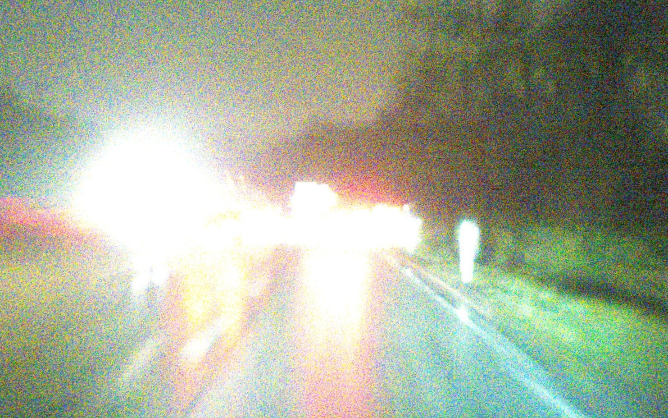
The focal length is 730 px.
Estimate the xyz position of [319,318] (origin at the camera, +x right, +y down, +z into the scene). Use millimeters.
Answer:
(-198, 1456, 10228)

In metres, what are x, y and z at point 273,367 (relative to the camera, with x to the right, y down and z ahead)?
(-0.59, 1.48, 7.17)

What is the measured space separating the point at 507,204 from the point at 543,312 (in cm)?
2191

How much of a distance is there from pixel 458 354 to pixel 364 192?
67047mm

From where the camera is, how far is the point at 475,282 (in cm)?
1465

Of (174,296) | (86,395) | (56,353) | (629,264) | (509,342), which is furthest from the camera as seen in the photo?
(629,264)

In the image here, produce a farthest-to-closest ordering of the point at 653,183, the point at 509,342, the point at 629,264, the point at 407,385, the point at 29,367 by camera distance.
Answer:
1. the point at 653,183
2. the point at 629,264
3. the point at 509,342
4. the point at 29,367
5. the point at 407,385

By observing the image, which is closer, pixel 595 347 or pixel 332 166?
pixel 595 347

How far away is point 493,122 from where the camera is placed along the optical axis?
1340 inches

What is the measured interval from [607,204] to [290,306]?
12939mm

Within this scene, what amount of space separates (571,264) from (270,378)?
13977mm

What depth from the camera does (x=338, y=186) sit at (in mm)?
75048

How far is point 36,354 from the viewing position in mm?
7799

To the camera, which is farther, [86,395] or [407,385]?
[407,385]

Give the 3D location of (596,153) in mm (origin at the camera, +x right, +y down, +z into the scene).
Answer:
(9270, -1846, 25315)

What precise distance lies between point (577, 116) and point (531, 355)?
29.1 m

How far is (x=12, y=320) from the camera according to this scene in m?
10.2

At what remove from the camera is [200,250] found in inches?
900

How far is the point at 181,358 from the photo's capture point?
7.47 metres

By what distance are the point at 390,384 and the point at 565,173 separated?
17.7 m

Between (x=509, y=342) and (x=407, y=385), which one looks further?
(x=509, y=342)

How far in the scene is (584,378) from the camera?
6765 millimetres

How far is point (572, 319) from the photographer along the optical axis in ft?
31.5
